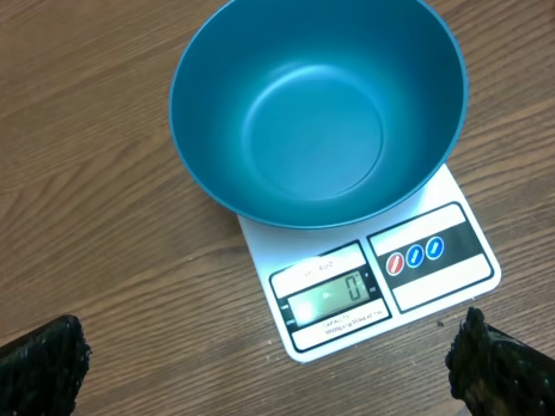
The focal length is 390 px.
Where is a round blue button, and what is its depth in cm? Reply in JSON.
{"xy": [414, 256], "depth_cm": 26.3}
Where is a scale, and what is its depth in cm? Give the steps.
Pixel: (359, 277)
Opposite edges: (265, 293), (473, 215)
Size in the image = sqrt((473 - 265)^2 + (293 - 215)^2) = 222 px
Real size: about 15.2 cm
Distance from the camera = focal length * real size / size in the image = 390 * 15.2 / 222 = 26.7 cm
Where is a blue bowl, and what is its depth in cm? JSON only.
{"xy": [321, 85], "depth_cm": 29.1}
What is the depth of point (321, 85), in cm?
29.1
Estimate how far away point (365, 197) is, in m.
0.252
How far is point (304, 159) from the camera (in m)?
0.279
